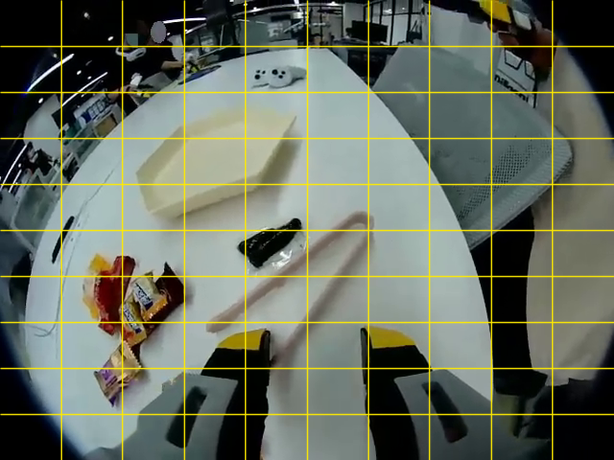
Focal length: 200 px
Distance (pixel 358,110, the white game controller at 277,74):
24.2 cm
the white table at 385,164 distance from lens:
20.9 cm
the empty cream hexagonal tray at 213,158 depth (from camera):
21.9 cm
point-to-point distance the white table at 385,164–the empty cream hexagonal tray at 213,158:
20.6 cm
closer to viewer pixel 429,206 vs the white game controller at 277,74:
pixel 429,206
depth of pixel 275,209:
17.6 cm
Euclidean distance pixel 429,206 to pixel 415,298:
9.7 cm
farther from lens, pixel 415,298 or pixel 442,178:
pixel 442,178
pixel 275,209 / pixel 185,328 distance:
12.5 cm
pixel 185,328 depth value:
12.0 cm
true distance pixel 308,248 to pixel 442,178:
21.0 cm
